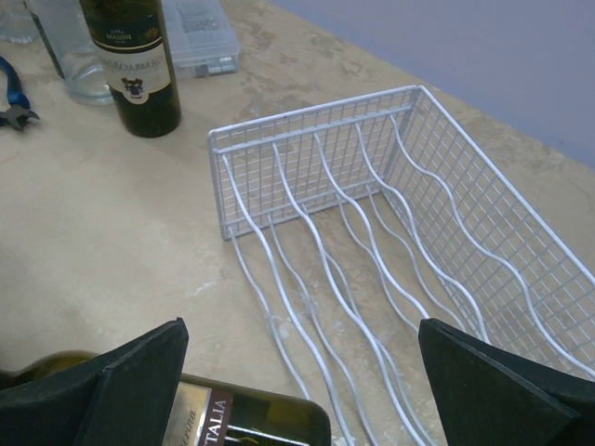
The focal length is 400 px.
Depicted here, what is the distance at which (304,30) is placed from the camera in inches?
26.84

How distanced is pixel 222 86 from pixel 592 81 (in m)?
0.485

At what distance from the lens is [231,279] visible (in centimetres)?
40.4

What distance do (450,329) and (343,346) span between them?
0.867 ft

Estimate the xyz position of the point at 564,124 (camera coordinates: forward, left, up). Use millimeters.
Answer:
(544, -370, 137)

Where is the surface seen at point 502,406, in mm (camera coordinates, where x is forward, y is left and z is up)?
(84, -44, -40)

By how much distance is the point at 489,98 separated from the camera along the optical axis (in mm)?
588

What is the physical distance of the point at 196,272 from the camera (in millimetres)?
405

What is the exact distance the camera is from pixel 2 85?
1.751 ft

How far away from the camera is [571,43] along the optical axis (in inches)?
19.14

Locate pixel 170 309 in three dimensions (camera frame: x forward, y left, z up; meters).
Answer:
(0.381, 0.119, -0.082)

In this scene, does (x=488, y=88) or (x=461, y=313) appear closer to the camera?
(x=461, y=313)

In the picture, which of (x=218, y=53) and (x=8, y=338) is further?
(x=218, y=53)

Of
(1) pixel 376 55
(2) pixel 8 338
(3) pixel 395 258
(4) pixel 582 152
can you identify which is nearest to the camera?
(2) pixel 8 338

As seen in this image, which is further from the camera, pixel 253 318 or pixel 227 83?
pixel 227 83

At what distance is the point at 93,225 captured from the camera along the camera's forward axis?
426 millimetres

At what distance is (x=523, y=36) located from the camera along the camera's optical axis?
516 millimetres

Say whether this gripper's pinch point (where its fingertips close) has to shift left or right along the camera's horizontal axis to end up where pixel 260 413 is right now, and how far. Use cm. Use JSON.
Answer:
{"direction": "left", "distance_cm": 2.6}

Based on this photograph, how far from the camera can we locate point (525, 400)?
2.97 inches

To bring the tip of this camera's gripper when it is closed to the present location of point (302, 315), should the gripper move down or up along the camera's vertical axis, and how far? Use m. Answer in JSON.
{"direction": "down", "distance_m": 0.052}

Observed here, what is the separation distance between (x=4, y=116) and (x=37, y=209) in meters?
0.140

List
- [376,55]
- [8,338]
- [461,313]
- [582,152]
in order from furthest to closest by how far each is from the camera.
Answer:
1. [376,55]
2. [582,152]
3. [461,313]
4. [8,338]

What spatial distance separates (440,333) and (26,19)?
0.732 meters

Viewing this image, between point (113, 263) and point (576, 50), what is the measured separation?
0.593 m

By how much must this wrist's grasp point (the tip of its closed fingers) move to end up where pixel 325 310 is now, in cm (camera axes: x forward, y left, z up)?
(24.6, -2.6, -4.8)

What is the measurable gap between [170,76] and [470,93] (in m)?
0.431

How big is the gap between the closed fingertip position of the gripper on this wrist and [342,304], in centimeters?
25.2
